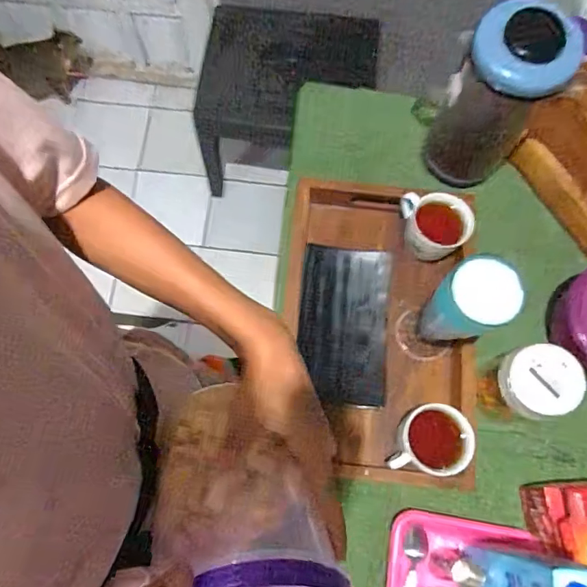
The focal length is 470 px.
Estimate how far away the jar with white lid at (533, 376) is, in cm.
58.2
